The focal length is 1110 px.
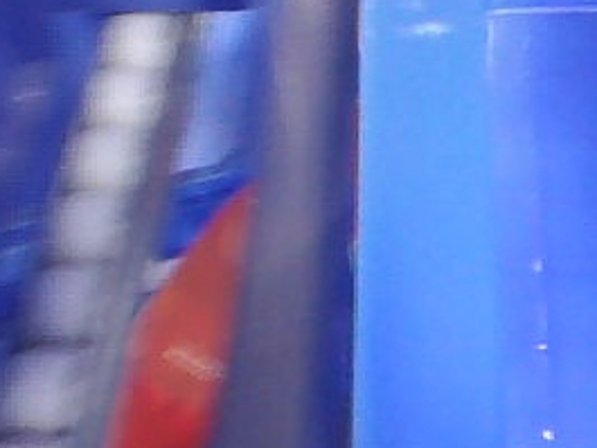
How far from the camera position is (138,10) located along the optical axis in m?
0.496

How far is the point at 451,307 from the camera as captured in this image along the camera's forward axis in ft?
0.453

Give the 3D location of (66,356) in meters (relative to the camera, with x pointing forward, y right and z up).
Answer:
(0.437, -0.088, -0.051)

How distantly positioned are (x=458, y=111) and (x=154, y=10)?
36.5 cm

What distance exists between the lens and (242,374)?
37.0cm

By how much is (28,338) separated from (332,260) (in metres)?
0.147

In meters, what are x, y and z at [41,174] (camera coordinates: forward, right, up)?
(0.430, -0.096, 0.019)

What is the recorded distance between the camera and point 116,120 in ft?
1.645

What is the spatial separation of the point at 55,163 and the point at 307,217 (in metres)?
0.119

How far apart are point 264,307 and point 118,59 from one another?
17.8 centimetres

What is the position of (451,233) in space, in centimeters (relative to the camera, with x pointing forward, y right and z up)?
(14.6, 2.0, -0.1)

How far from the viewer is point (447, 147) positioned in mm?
154

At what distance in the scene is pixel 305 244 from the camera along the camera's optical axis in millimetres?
372

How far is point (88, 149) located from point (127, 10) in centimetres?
6.3

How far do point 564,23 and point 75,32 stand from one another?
201 mm

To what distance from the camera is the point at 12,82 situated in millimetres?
410

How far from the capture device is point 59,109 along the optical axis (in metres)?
0.437

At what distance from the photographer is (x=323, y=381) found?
13.26 inches
